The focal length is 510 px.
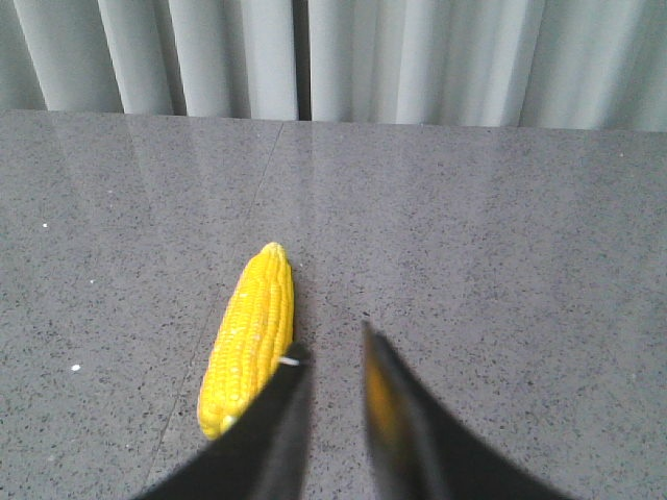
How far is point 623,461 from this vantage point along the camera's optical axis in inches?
12.05

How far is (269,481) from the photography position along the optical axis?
65 mm

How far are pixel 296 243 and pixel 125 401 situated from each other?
0.658 ft

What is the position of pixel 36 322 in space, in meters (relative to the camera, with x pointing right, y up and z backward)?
(-0.223, -0.064, -0.394)

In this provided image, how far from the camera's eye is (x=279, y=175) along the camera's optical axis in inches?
22.78

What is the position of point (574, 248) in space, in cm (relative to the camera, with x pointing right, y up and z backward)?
(22.3, -1.0, -47.1)

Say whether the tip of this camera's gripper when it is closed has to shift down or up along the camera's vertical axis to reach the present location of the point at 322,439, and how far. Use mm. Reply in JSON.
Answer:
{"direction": "down", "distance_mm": 92}

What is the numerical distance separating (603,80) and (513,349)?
432mm

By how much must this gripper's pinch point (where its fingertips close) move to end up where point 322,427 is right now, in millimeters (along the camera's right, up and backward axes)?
(-8, -87, -208)

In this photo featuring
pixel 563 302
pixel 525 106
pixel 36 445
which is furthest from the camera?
pixel 525 106

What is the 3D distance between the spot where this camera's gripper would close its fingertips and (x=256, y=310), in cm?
23.0

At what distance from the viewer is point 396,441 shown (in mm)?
75

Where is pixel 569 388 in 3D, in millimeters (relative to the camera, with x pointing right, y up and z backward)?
(161, -101, -349)

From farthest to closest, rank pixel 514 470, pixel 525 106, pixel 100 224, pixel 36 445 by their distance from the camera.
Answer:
pixel 525 106 → pixel 100 224 → pixel 36 445 → pixel 514 470

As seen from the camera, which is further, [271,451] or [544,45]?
[544,45]

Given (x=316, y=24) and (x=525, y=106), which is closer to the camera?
(x=316, y=24)

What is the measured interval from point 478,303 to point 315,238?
16.0 cm

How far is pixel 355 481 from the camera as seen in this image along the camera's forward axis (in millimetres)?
296

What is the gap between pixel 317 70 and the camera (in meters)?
0.66

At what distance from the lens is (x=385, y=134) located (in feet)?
2.17

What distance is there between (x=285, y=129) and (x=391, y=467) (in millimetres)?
624

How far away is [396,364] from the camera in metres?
0.10

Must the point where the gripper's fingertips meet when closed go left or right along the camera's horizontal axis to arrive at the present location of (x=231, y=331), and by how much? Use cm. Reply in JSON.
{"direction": "left", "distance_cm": 6.6}

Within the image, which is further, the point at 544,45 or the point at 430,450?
the point at 544,45

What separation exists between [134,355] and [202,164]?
285 mm

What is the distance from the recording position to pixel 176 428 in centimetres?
32.3

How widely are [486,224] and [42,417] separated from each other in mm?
398
